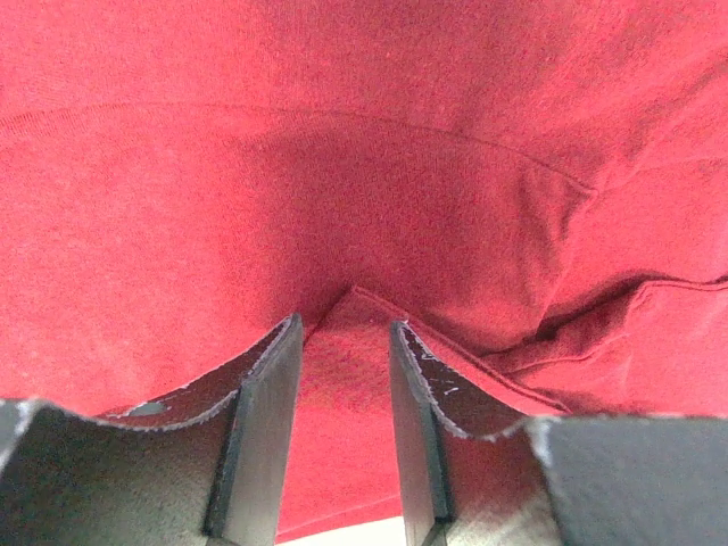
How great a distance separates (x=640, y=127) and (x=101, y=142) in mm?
153

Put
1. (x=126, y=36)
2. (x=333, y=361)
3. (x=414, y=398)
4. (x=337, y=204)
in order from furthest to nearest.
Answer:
(x=333, y=361) → (x=337, y=204) → (x=126, y=36) → (x=414, y=398)

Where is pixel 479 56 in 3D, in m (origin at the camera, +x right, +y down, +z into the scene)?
(0.030, -0.057, 0.115)

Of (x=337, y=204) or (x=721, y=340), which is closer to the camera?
(x=337, y=204)

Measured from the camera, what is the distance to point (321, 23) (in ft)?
0.363

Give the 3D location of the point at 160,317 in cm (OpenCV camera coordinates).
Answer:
(-6.9, 1.4, 15.1)

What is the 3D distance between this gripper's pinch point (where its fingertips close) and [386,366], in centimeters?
2.6

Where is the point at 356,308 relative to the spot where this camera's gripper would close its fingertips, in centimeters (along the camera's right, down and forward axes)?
(0.4, -0.6, 0.4)

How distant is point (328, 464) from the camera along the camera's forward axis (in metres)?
0.181

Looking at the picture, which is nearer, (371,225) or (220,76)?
(220,76)

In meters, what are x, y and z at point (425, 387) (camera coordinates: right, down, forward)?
(0.013, 0.022, 0.088)

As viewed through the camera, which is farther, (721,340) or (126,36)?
(721,340)

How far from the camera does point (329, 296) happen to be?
15.2 cm

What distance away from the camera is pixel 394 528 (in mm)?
245

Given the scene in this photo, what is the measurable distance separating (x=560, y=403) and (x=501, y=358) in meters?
0.037

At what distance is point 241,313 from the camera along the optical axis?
15.4 centimetres

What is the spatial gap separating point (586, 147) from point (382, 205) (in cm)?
6.3

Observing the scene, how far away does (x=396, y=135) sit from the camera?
0.124 meters

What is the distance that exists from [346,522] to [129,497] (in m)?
0.199

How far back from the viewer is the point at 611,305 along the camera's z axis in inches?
6.66

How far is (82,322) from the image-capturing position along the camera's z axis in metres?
0.148

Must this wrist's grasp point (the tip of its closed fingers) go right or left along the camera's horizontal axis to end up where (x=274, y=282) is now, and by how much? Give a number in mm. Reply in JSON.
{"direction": "left", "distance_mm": 23}

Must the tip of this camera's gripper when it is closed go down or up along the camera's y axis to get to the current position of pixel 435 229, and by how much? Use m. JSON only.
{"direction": "up", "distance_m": 0.032}

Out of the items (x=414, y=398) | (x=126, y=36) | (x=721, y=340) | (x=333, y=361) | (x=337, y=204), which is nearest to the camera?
(x=414, y=398)

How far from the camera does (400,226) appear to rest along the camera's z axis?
0.458 feet

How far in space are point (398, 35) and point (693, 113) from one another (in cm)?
9.2

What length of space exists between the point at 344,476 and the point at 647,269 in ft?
0.476
